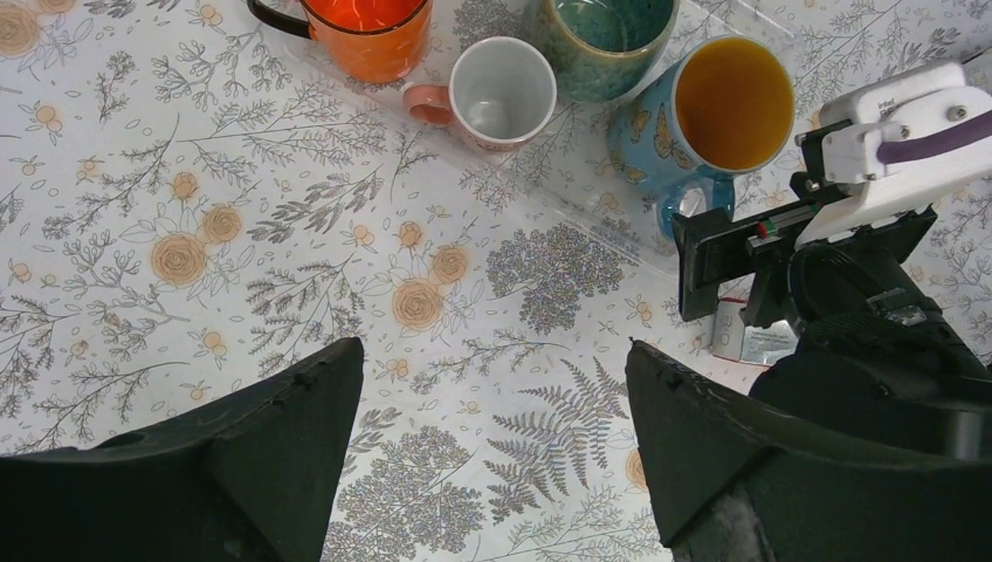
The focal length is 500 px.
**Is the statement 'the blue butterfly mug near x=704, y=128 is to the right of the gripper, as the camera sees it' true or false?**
true

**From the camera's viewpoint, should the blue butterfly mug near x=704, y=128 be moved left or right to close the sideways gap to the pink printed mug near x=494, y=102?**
left

